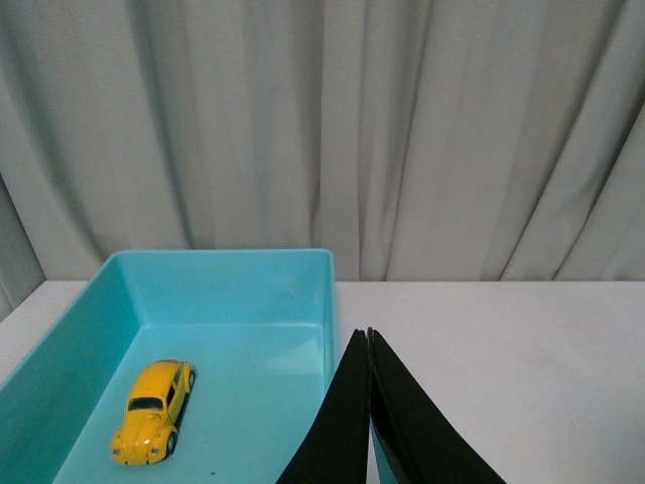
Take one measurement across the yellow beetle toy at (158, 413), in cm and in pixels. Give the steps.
Actual size ≈ 4.5 cm
Edge pixels: (127, 405), (178, 419)
Apparent size = √((178 − 127)² + (419 − 405)²) = 53 px
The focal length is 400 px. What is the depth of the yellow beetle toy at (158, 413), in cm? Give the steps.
Depth = focal length × actual size / apparent size = 400 × 4.5 / 53 = 34.0 cm
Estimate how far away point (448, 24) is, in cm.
37.5
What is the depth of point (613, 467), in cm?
33.6
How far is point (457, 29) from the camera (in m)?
0.38
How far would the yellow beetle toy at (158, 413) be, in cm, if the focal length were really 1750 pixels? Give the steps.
Depth = focal length × actual size / apparent size = 1750 × 4.5 / 53 = 148.6 cm
